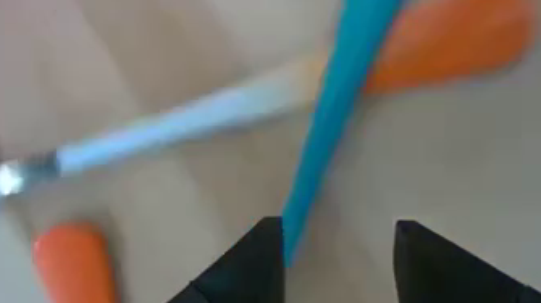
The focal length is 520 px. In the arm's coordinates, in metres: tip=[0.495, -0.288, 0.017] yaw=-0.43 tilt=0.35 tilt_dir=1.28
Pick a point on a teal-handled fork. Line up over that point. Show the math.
Teal-handled fork: pixel (362, 33)
Going straight down, the gripper lands at: (339, 229)
Offset right in the image: about 0.005 m
Offset up in the image: about 0.045 m
Image right, in the arm's axes = (cos(yaw), sin(yaw)) = (cos(-0.43), sin(-0.43)) = (0.909, -0.417)
Image up, in the arm's axes = (-sin(yaw), cos(yaw)) = (0.417, 0.909)
Move = offset right * image right + offset up * image up = 0.005 * (0.909, -0.417) + 0.045 * (0.417, 0.909) = (0.023, 0.039) m
Target = tip + move = (0.495, -0.288) + (0.023, 0.039) = (0.518, -0.249) m
Distance to move = sqrt(0.023^2 + 0.039^2) = 0.045 m
Lined up to begin with (within 0.02 m)? 0.045 >= 0.02, so no
